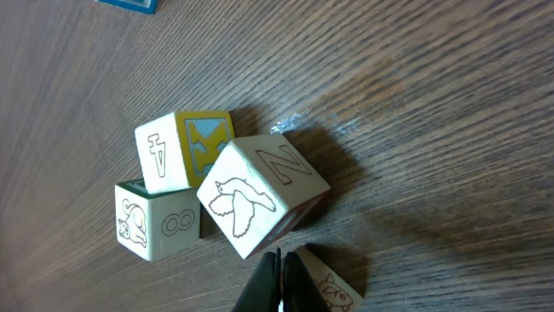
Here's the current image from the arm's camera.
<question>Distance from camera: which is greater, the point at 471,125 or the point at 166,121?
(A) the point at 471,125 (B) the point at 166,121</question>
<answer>B</answer>
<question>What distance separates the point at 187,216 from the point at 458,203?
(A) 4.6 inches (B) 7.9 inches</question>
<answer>A</answer>
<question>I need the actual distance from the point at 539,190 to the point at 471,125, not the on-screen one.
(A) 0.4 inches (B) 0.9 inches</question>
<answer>B</answer>
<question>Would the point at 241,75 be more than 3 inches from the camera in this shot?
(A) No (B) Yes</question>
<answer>B</answer>
